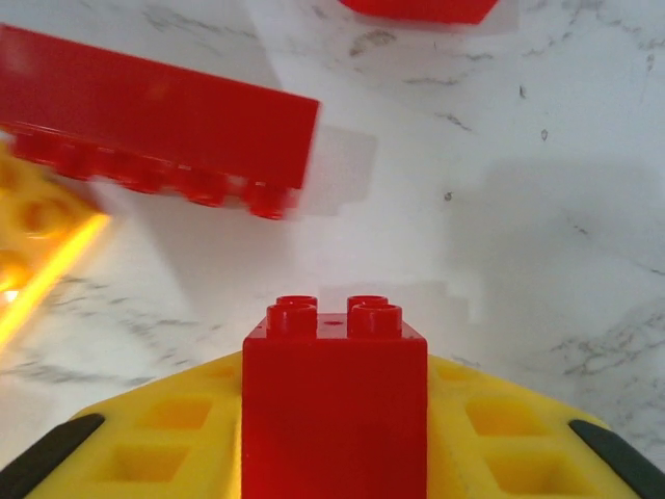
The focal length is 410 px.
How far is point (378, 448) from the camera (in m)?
0.070
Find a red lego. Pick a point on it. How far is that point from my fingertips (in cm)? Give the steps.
Where the fingertips would meet: at (335, 374), depth: about 9.5 cm
Red lego: at (336, 431), depth: about 6.9 cm
Forward = object depth - fingertip depth = 6.9 - 9.5 = -2.6 cm
Right of the fingertips: about 0.0 cm
Down from the fingertips: about 0.2 cm
Total distance = sqrt(forward^2 + right^2 + down^2) = sqrt((-2.6)^2 + 0.0^2 + 0.2^2) = 2.6 cm
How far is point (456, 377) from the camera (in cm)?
8.0
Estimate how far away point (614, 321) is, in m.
0.124
